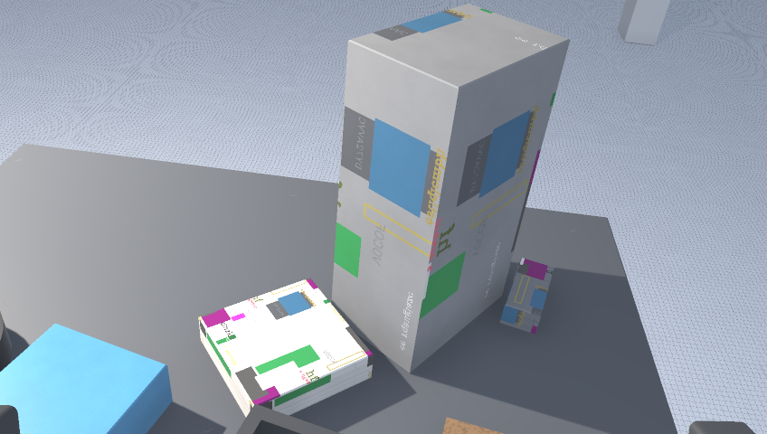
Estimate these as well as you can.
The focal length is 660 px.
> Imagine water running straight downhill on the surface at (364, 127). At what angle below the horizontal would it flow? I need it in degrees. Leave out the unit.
90
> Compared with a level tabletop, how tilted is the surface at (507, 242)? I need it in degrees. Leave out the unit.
90
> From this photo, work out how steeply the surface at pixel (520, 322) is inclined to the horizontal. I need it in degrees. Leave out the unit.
90
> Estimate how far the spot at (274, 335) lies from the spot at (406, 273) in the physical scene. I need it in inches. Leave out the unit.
4.0
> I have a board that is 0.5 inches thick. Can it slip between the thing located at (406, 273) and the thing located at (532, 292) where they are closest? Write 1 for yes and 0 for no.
0
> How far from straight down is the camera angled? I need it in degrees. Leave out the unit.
54
